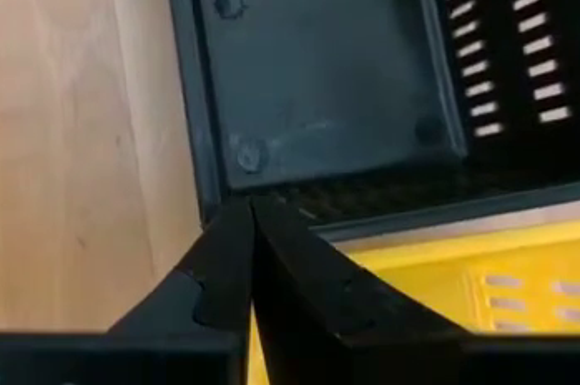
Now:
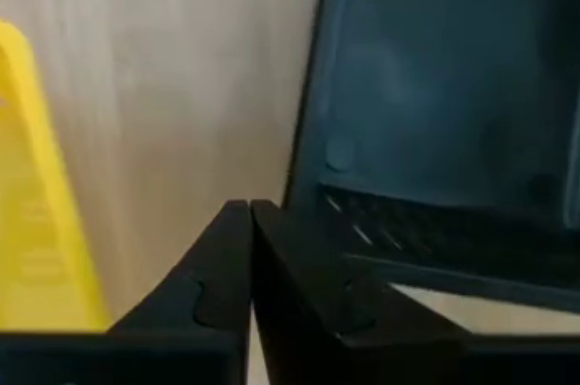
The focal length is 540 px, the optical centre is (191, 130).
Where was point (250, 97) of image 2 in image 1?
[100, 60]
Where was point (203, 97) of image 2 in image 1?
[57, 62]
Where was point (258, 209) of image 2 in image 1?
on the gripper
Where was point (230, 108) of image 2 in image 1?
[82, 71]
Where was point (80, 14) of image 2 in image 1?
out of view
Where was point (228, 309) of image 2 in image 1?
on the gripper
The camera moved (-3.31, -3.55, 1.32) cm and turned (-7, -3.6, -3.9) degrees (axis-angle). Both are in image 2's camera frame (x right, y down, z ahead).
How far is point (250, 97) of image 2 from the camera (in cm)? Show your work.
In image 1: (100, 60)
Lens distortion: small
Corrected for the turn = (100, 60) rotated by (7, 3.6, 3.9) degrees = (140, -13)
Parallax in x = 140 − 250 = -110 px
Pixels from centre = 140 − 191 = -51 px
Depth = (focal length × move right − pixels from centre × move ahead) ÷ parallax = (540 × (-3.31) − (-51) × 1.32) ÷ (-110) = (-1787.4 − (-67.32)) ÷ (-110) = -1720.08 ÷ (-110) = 15.6 cm
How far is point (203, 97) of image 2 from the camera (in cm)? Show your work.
In image 1: (57, 62)
Lens distortion: small
Corrected for the turn = (57, 62) rotated by (7, 3.6, 3.9) degrees = (97, -13)
Parallax in y = -13 − 97 = -110 px
Pixels from centre = -13 − 130 = -143 px
Depth = (focal length × move down − pixels from centre × move ahead) ÷ parallax = (540 × (-3.55) − (-143) × 1.32) ÷ (-110) = (-1917 − (-188.76)) ÷ (-110) = -1728.24 ÷ (-110) = 15.7 cm
